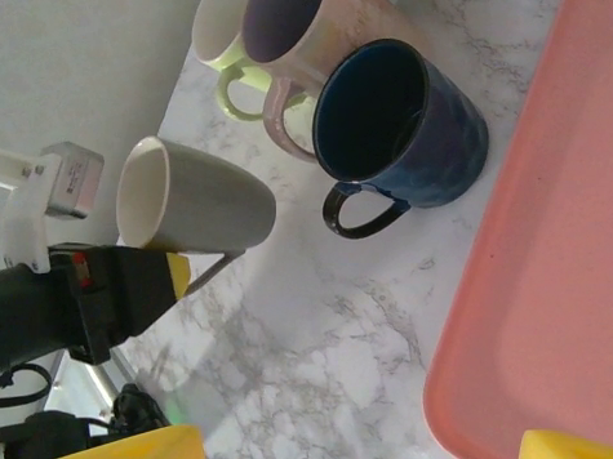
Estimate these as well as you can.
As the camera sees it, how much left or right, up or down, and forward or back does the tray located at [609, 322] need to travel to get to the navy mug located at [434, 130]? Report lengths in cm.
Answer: left 9.4 centimetres, up 10.6 centimetres, forward 0.9 centimetres
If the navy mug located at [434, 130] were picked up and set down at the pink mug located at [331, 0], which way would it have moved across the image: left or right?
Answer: left
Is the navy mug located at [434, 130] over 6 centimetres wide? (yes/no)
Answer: yes
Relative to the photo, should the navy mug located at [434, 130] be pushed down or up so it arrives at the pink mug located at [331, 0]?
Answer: up
